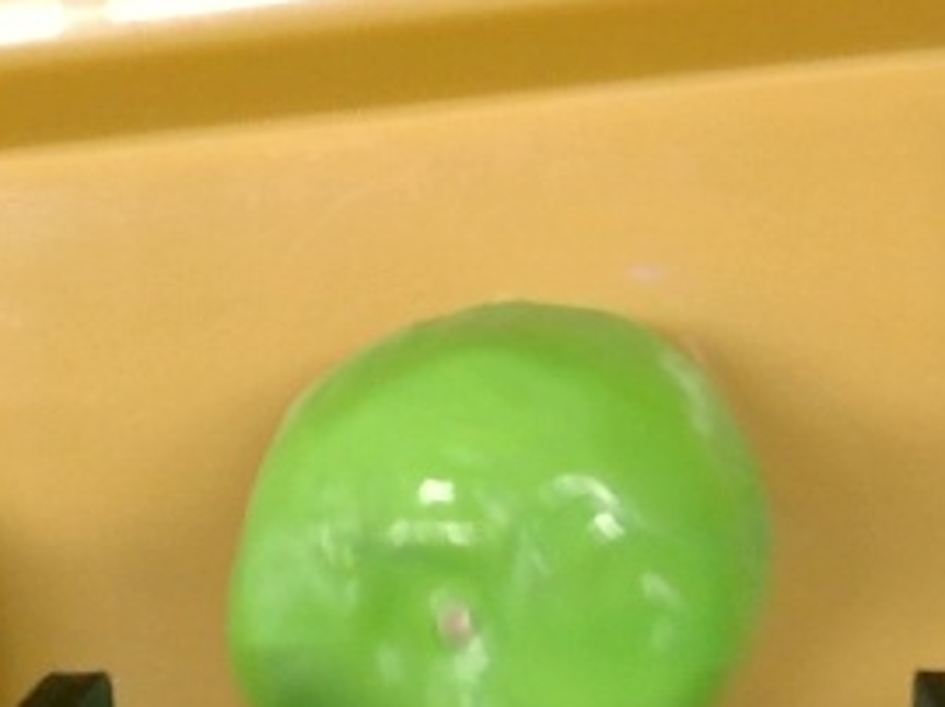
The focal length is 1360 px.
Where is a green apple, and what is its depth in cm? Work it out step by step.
Position in the image: (502, 572)
Edge pixels: (249, 508), (752, 634)
Apparent size = sqrt((752 - 249)**2 + (634 - 508)**2) = 519 px
Real size ~ 7.0 cm
Distance = focal length * real size / apparent size = 1360 * 7.0 / 519 = 18.3 cm
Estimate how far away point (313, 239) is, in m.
0.240
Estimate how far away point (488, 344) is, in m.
0.187
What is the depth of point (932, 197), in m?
0.237
